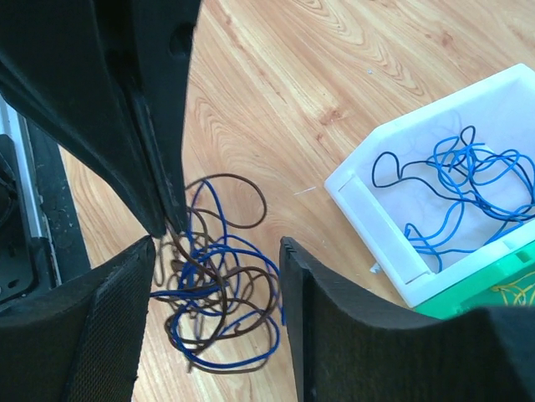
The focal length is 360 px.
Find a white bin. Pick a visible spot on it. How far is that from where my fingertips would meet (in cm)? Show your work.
Where the fingertips would meet: pixel (218, 246), depth ≈ 14.9 cm
White bin: pixel (527, 119), depth ≈ 29.5 cm
Ahead = object depth - fingertip depth = 29.5 - 14.9 = 14.6 cm
Right of the fingertips ≈ 25.0 cm
Down from the fingertips ≈ -8.5 cm
Total distance = √(ahead² + right² + down²) = √(14.6² + 25.0² + (-8.5)²) = 30.2 cm
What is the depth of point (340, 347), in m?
0.067
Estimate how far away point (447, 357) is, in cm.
4.0
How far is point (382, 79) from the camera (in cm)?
40.3
